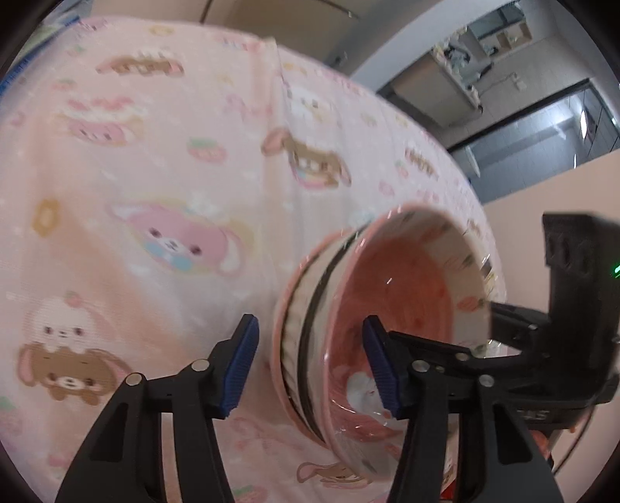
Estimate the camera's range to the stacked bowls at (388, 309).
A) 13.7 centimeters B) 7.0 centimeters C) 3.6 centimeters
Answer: A) 13.7 centimeters
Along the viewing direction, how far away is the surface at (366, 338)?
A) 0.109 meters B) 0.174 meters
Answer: A) 0.109 meters
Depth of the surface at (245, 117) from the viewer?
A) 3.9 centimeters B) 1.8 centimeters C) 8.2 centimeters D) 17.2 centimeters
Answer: D) 17.2 centimeters
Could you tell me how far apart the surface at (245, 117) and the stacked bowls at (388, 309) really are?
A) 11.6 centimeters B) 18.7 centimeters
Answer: B) 18.7 centimeters
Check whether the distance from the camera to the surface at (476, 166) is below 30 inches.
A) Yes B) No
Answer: B) No
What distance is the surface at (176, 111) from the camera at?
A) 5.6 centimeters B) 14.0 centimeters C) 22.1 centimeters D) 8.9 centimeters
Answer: B) 14.0 centimeters
